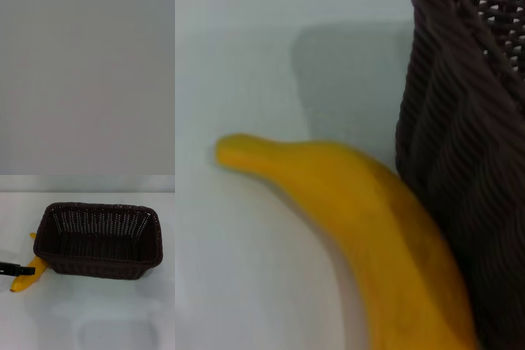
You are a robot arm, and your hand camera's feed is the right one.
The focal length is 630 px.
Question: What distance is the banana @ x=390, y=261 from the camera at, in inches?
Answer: 9.7

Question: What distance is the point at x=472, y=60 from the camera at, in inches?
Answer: 8.4

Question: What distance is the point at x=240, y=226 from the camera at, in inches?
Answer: 10.5

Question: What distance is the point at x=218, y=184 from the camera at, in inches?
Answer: 10.8

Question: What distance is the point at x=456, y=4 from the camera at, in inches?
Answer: 9.1

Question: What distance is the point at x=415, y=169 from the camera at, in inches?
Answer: 11.4

